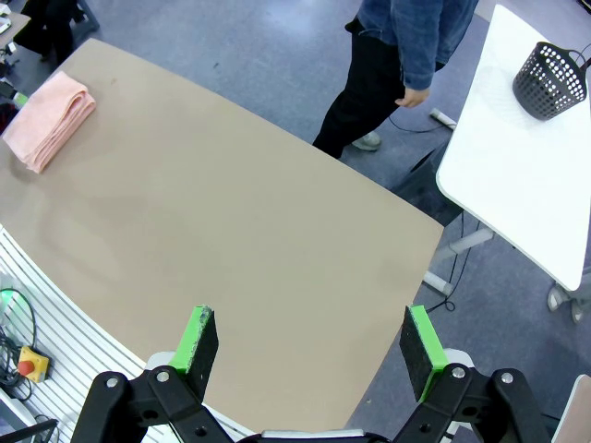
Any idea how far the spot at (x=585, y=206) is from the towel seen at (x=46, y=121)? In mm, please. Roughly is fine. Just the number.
1660
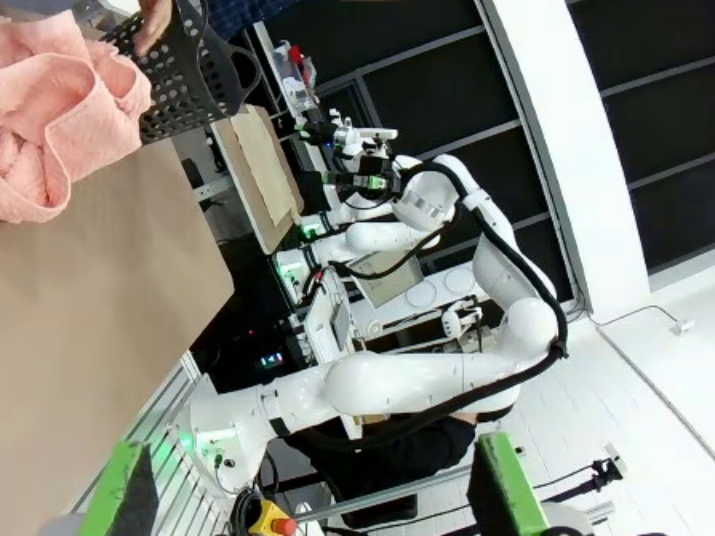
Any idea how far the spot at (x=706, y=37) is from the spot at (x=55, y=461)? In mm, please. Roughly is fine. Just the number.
5412
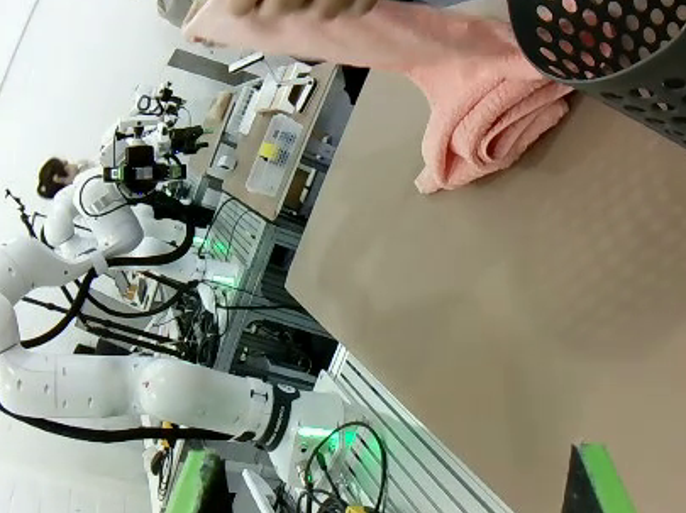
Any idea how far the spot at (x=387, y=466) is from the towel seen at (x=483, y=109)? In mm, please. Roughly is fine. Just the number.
618
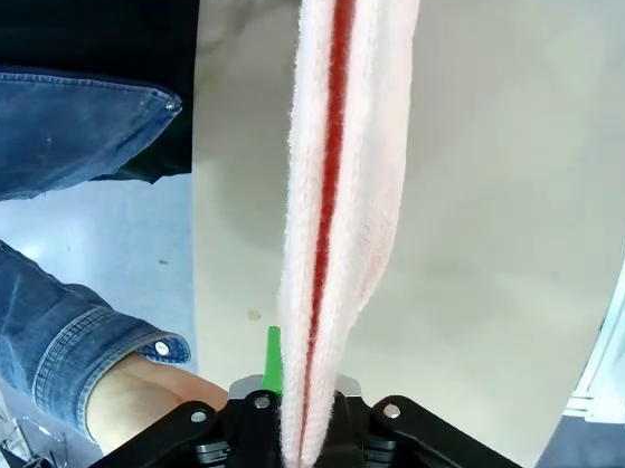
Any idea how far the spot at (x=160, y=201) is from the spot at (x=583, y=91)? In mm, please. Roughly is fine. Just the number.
1515
